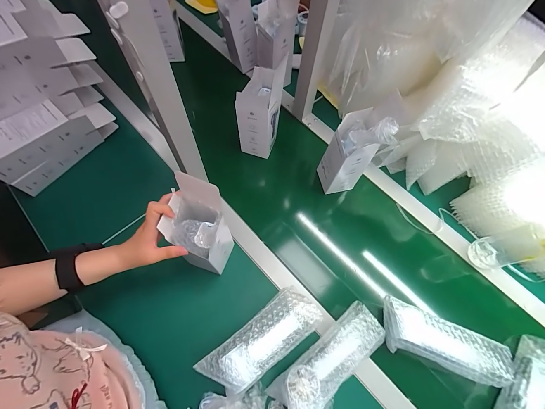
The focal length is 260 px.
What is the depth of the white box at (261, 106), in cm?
57.1
